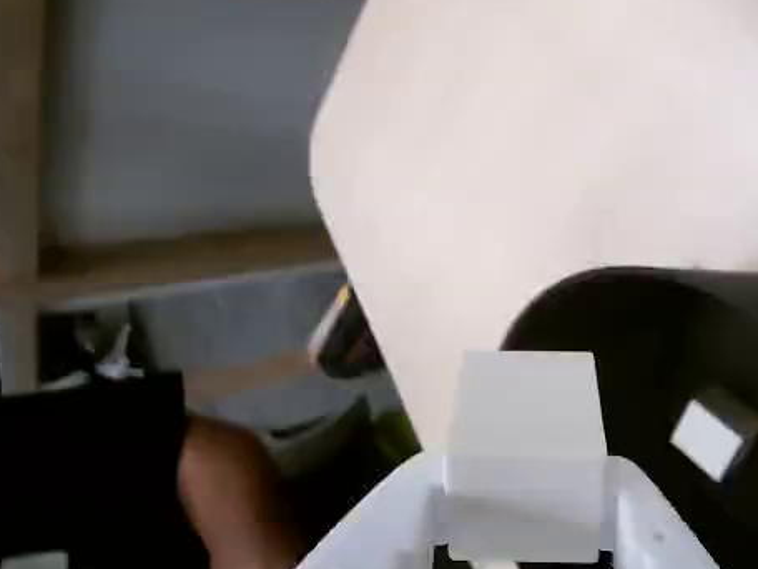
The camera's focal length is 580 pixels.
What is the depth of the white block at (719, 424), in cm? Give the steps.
Physical span: about 3.0 cm
Opposite edges: (691, 459), (738, 401)
Span in pixels = sqrt((738 - 691)^2 + (459 - 401)^2) = 75 px
Distance = focal length * physical span / span in pixels = 580 * 3.0 / 75 = 23.2 cm
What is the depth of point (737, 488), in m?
0.229
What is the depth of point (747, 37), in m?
0.214
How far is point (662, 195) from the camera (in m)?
0.242
